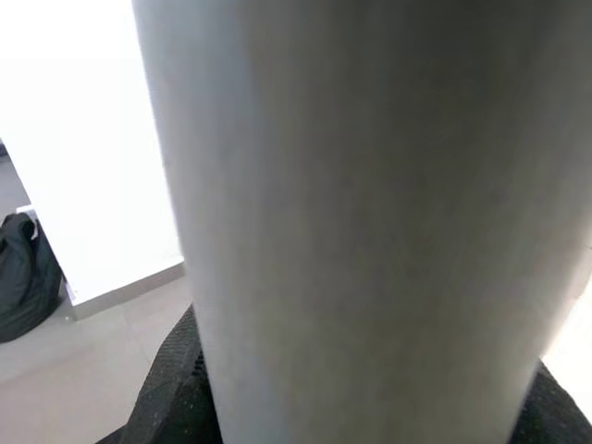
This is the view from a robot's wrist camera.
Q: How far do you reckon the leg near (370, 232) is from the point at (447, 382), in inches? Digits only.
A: 1.3
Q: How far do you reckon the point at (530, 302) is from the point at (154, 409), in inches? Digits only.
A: 2.5
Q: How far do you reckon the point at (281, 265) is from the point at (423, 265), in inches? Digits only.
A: 0.8
